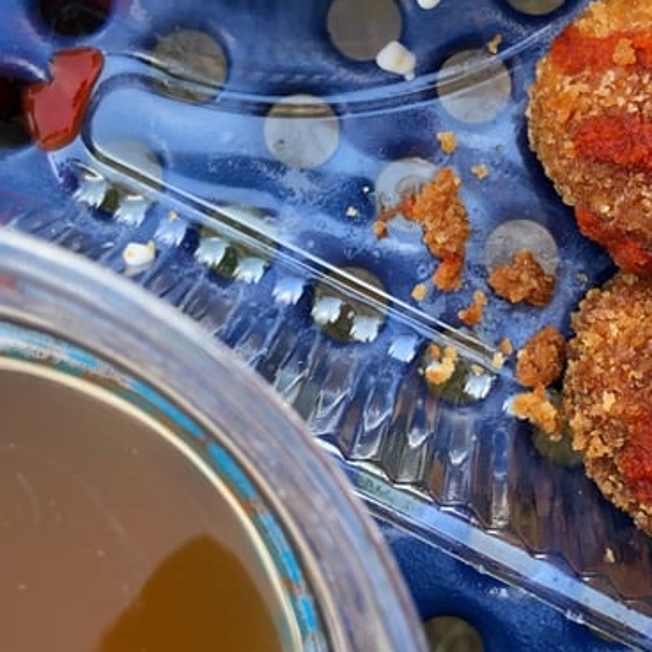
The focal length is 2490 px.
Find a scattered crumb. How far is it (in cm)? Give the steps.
Pixel: (440, 224)
Opposite edges: (436, 170), (452, 289)
Apparent size = √((452 − 436)² + (289 − 170)²) = 120 px
Real size ≈ 1.6 cm
Distance = focal length × real size / apparent size = 2490 × 1.6 / 120 = 33.2 cm
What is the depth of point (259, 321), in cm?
33.6
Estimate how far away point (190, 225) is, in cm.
34.1
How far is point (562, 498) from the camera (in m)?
0.33
